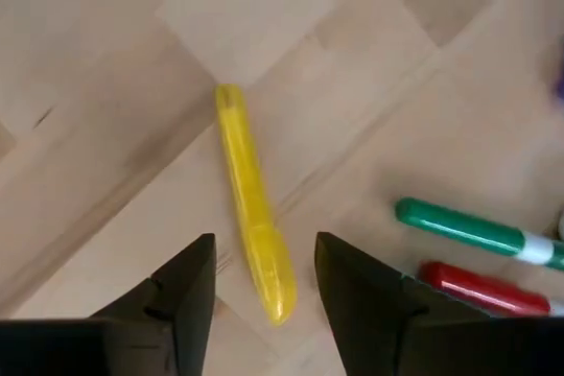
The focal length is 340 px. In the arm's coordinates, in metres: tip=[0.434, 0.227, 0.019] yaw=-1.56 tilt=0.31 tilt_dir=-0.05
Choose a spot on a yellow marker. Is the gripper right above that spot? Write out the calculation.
Yellow marker: at (255, 218)
Spot straight below the gripper: (261, 238)
Offset right in the image ≈ -0.002 m
Offset up in the image ≈ 0.007 m
Image right, in the arm's axes = (cos(yaw), sin(yaw)) = (cos(-1.56), sin(-1.56)) = (0.011, -1.000)
Image up, in the arm's axes = (-sin(yaw), cos(yaw)) = (1.000, 0.011)
Move = offset right × image right + offset up × image up = -0.002 × (0.011, -1.000) + 0.007 × (1.000, 0.011) = (0.007, 0.002) m
Target = tip + move = (0.434, 0.227) + (0.007, 0.002) = (0.441, 0.229) m
Length of the move = √(0.007² + 0.002²) = 0.007 m
Lined up (within 0.02 m)? 0.007 < 0.02, so yes
